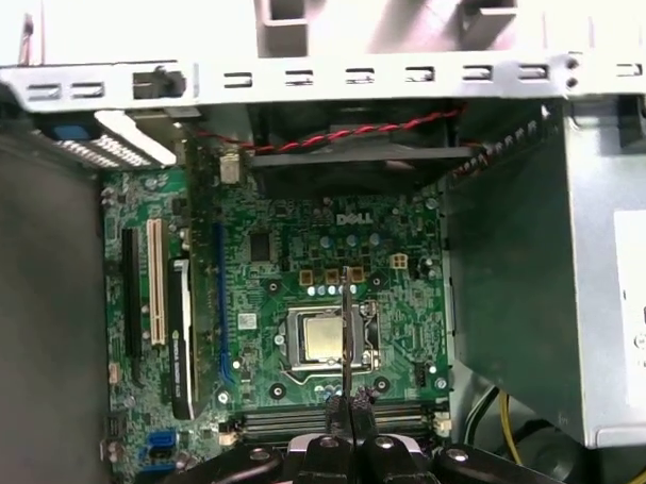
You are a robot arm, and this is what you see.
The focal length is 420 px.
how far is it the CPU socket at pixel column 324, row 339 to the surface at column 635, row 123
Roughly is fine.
Roughly 0.22m.
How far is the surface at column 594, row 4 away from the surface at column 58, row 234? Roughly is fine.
Roughly 0.43m.
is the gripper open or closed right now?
it looks nearly closed, with its tips together around something thin and dark.
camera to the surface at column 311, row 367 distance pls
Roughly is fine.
Roughly 0.30m.
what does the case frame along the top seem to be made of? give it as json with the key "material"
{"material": "metal"}
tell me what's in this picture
it's a view down into an open dell computer case, with a green circuit board, a processor in the middle, some expansion slots and a black gripper reaching in from the bottom.
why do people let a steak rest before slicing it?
resting helps the meat hold on to its juices so less runs out when you cut it.
